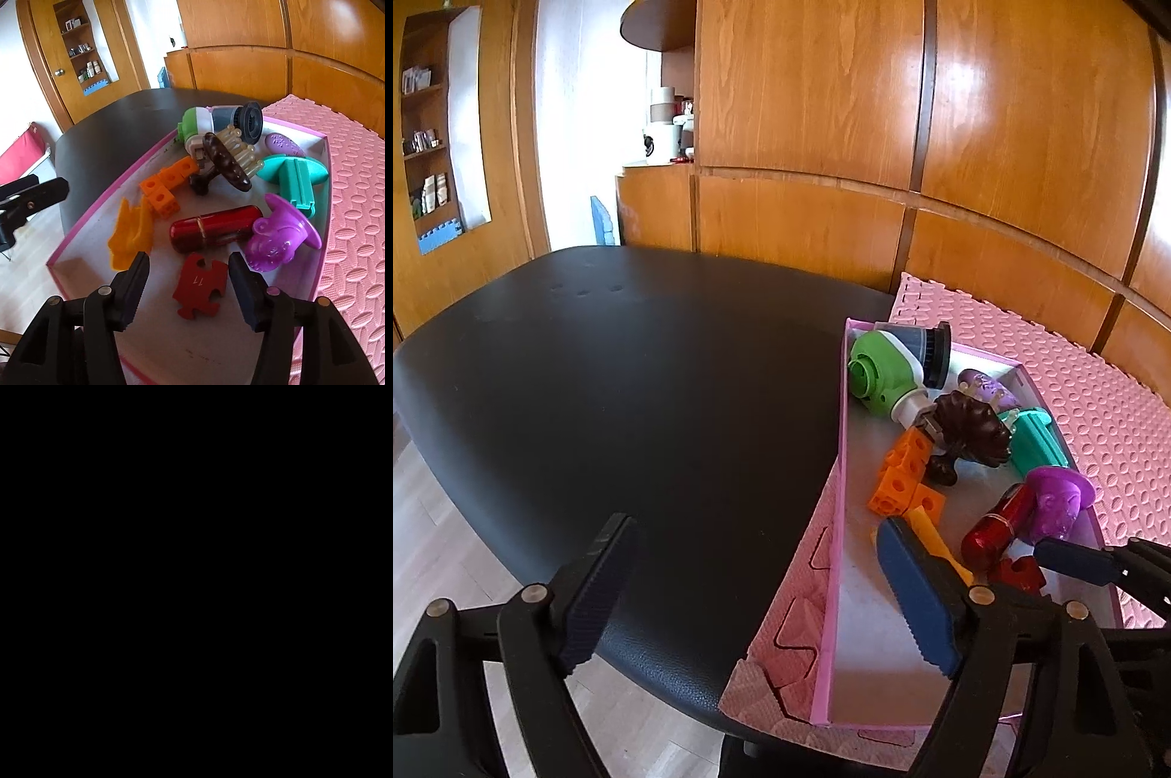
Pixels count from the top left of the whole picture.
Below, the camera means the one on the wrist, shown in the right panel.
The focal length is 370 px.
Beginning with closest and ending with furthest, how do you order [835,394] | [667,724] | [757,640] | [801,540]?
[757,640]
[801,540]
[835,394]
[667,724]

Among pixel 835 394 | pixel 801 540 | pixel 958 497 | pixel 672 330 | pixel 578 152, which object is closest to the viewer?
pixel 801 540

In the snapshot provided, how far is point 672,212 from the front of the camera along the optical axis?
2.119 feet

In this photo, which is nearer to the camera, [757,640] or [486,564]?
[757,640]

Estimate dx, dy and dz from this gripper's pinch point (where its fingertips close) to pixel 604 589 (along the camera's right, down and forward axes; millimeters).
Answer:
(-34, 4, -54)

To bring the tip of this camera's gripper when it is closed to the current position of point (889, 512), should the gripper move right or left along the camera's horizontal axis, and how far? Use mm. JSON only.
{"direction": "right", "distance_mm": 69}

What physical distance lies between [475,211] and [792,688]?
1907 mm

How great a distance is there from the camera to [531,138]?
112.1cm

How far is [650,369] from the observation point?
1.114ft

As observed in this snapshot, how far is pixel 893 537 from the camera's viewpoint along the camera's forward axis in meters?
0.098

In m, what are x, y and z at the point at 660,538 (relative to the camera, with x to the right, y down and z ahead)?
(-0.072, 0.090, 0.198)

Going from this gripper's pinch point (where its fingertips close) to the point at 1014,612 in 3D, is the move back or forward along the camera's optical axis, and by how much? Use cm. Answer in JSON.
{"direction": "back", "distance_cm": 6.7}

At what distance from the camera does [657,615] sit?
0.516 ft

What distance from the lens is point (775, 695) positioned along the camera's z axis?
11.9cm

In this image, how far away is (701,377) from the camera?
1.088 ft

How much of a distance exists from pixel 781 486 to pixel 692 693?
142mm

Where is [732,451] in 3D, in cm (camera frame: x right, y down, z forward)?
(-3.5, 4.5, 25.9)

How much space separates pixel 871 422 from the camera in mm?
254

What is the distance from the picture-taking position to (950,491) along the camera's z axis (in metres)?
0.212

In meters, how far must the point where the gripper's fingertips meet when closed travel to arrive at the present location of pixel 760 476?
0.116

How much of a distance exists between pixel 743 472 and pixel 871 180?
47.3 cm

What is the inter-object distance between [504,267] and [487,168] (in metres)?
0.517

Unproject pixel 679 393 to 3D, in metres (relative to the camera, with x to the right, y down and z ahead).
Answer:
(-0.089, 0.003, 0.312)

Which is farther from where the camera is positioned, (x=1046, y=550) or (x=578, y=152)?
(x=578, y=152)

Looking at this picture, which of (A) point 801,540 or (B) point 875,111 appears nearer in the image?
(A) point 801,540

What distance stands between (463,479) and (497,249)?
1.639m

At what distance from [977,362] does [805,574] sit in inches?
9.97
